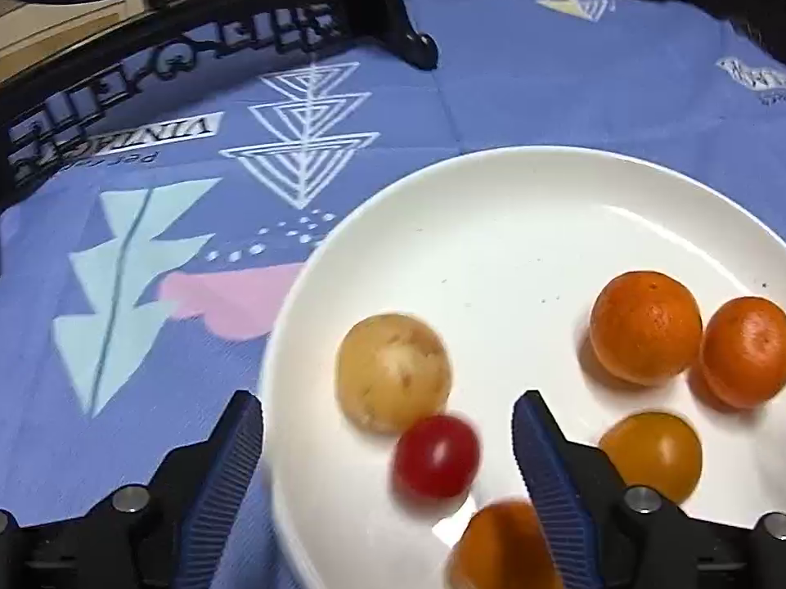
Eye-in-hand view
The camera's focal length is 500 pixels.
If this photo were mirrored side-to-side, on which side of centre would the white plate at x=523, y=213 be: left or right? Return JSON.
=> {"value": "left"}
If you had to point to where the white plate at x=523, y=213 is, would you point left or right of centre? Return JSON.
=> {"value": "right"}
